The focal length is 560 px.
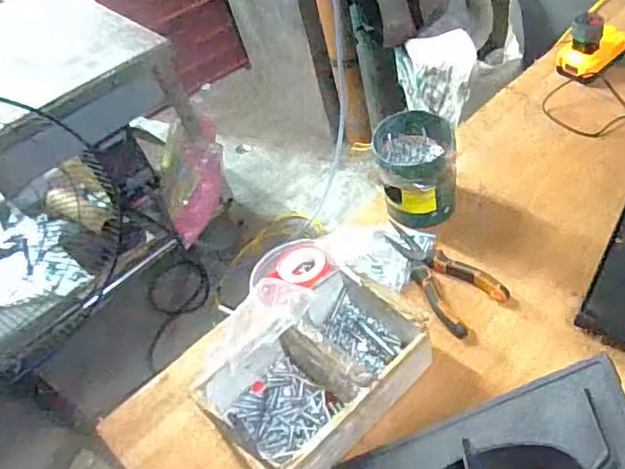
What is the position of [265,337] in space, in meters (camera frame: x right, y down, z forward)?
(-0.045, 0.109, 0.625)

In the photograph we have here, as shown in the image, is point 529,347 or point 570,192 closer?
point 529,347

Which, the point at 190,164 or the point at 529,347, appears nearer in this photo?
the point at 529,347

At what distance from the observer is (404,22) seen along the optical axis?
126.5 cm

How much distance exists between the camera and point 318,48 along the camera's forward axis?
190.5cm

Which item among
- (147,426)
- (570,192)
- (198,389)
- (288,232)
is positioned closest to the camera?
(198,389)

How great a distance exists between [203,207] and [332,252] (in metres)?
1.022

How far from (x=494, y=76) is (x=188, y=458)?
87.4cm

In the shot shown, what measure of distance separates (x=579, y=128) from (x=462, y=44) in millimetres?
382

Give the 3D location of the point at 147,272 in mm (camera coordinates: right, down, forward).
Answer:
(-467, 107, 1801)

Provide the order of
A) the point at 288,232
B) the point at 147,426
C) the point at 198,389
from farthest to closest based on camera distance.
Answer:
the point at 288,232 → the point at 147,426 → the point at 198,389

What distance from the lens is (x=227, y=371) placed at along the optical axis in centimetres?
63.6

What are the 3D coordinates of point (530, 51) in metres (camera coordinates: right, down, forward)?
(0.531, -0.450, 1.293)

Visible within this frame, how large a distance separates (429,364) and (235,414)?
0.225 meters

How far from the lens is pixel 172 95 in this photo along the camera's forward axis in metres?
1.620

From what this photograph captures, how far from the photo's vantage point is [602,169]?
785 mm

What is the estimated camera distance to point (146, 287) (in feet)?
5.946

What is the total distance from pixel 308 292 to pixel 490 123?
18.53 inches

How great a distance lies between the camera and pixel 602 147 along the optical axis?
813 mm

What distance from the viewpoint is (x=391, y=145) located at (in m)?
0.779

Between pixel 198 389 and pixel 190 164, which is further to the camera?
pixel 190 164

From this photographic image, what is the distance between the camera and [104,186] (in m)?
1.773

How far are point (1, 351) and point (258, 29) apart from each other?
4.126 ft
